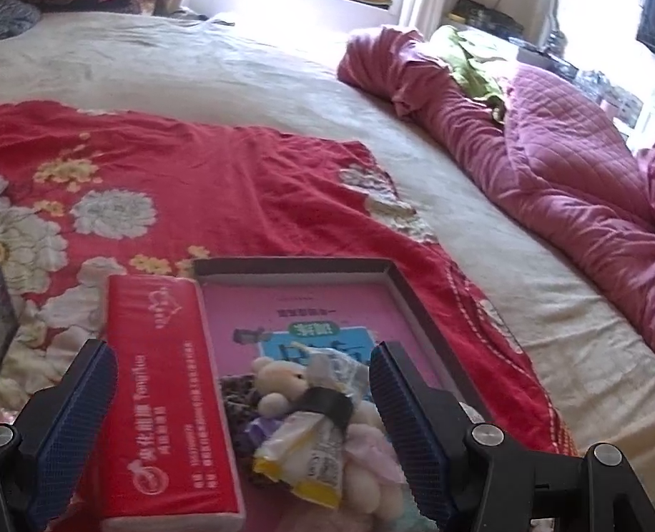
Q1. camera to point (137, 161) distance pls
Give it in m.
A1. about 0.59 metres

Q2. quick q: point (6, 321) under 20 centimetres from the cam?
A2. no

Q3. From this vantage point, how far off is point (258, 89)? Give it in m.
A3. about 0.99 metres

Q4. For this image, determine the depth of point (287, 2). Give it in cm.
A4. about 260 centimetres

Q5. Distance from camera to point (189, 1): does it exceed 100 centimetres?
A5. yes

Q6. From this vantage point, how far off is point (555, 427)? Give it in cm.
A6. about 39 centimetres

